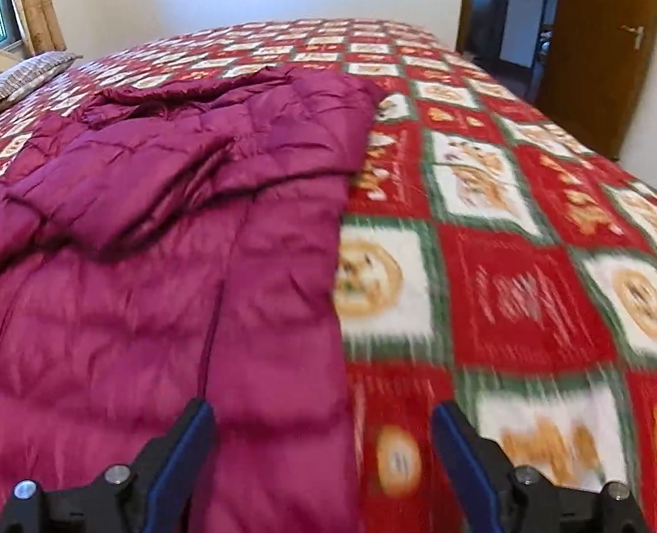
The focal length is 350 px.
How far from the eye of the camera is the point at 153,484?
63mm

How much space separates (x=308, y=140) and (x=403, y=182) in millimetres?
73

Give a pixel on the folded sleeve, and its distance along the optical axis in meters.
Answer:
(130, 191), 0.186 meters

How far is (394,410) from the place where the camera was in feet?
0.429

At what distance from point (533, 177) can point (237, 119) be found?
26.2 cm

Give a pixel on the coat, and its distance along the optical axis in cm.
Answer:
(147, 312), 15.2 cm

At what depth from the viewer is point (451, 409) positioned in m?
0.101

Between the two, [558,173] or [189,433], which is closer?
[189,433]

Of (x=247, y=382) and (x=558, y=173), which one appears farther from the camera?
(x=558, y=173)

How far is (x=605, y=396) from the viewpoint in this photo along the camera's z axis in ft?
0.389

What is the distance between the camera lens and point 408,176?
25.0 cm

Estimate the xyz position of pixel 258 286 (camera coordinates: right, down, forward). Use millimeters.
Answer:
(-33, 9, 161)

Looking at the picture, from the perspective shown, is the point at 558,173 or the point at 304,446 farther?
the point at 558,173

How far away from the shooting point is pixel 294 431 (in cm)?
11.5

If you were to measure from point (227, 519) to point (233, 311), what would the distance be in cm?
8.8

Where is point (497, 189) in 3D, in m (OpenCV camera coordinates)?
(0.128, -0.062, 0.242)

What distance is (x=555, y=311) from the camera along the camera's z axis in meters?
0.162

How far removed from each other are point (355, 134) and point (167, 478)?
0.785ft

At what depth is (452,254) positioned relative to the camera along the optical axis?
19.3 centimetres
